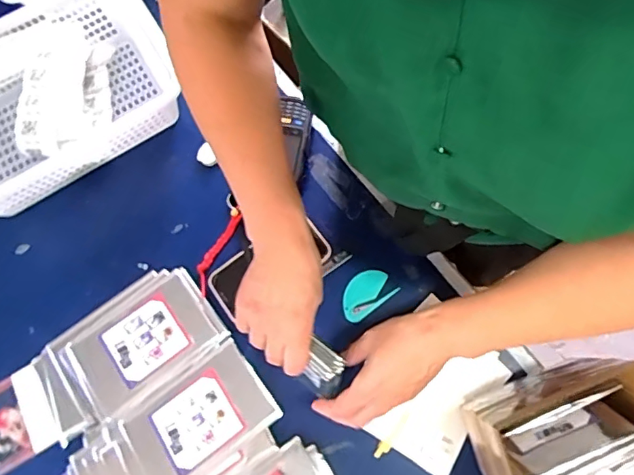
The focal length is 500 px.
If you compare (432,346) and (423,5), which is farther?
(432,346)

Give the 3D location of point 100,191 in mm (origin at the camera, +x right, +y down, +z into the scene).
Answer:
(-309, -69, 733)

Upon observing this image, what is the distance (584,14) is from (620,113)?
48 millimetres

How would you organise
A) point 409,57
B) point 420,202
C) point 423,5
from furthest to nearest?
point 420,202, point 409,57, point 423,5

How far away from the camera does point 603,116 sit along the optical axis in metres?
0.202

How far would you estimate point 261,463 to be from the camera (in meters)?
0.598

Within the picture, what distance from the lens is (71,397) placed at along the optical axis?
65.1 centimetres

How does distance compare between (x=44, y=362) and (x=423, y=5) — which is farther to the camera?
(x=44, y=362)

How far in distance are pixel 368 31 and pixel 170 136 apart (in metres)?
0.547

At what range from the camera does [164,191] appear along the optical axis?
2.351 feet

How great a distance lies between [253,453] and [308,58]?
43.9 centimetres

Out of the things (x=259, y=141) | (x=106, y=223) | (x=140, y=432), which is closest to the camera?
(x=259, y=141)

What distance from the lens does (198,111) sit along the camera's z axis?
0.408m

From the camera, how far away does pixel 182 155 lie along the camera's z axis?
72.3 centimetres

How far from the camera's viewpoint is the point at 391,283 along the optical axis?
0.648 meters

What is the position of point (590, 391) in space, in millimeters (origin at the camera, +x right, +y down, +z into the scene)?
(235, 130, 431)

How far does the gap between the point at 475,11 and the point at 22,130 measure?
0.683m

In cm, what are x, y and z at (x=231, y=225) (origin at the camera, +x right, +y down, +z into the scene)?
(-11.4, -1.9, 68.7)

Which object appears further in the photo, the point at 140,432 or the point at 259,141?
the point at 140,432

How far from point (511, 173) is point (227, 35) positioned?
0.834ft

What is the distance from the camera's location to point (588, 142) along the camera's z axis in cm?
21.4

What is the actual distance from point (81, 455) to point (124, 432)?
0.062m

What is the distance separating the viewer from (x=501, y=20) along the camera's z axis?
0.194 m
